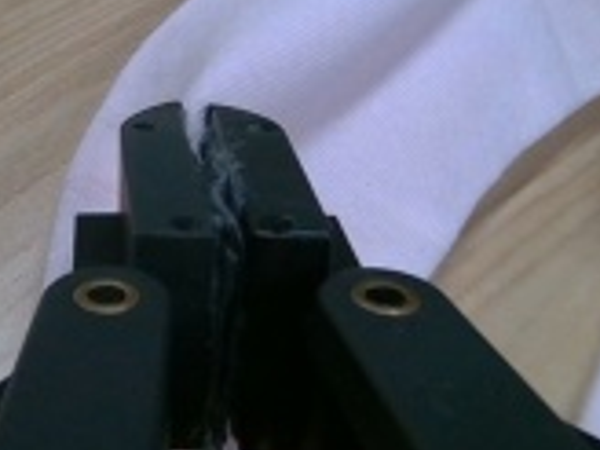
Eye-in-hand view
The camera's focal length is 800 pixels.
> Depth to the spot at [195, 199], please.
3.3in
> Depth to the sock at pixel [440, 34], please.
6.8in
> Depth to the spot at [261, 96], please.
5.5in
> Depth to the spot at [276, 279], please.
3.2in
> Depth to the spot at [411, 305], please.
3.0in
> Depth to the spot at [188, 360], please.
3.2in
